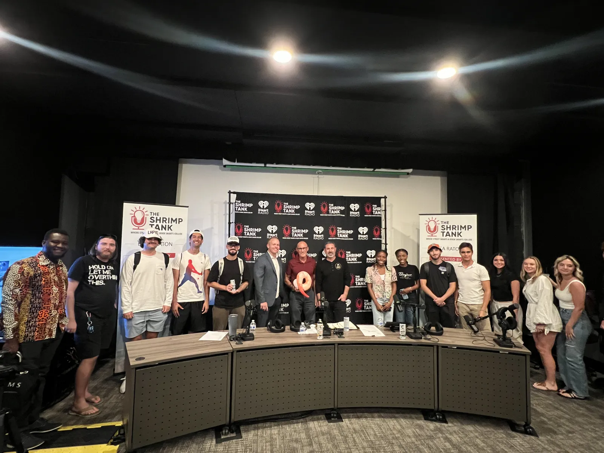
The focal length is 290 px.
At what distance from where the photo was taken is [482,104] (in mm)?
3365

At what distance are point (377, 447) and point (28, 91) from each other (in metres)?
4.83

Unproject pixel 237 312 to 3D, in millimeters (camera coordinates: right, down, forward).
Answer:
(-865, 1154, 3859)

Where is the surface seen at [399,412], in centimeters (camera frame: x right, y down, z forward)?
(97, 183, 284)

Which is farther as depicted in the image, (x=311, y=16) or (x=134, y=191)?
(x=134, y=191)

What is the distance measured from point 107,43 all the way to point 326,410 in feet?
12.7

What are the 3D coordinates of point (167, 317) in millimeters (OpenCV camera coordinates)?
(-1775, 1205, 3797)

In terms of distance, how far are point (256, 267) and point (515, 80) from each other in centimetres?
369

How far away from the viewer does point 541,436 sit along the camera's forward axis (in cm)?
250

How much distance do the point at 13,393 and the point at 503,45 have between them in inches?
184

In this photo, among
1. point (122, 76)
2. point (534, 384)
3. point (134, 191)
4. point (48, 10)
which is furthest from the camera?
point (134, 191)

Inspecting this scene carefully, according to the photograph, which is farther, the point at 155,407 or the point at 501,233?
the point at 501,233

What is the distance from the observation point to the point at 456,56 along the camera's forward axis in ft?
8.30

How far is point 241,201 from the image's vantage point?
4668 millimetres

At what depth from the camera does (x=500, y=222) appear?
504cm

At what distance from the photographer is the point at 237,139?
4.36 metres

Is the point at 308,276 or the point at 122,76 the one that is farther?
the point at 308,276

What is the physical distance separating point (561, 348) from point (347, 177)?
3.77 metres

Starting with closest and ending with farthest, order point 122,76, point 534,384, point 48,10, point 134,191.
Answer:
point 48,10 → point 122,76 → point 534,384 → point 134,191

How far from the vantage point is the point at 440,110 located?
139 inches

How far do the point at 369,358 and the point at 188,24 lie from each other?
322cm

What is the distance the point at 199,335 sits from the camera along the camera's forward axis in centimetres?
276

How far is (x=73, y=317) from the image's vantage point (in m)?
2.78
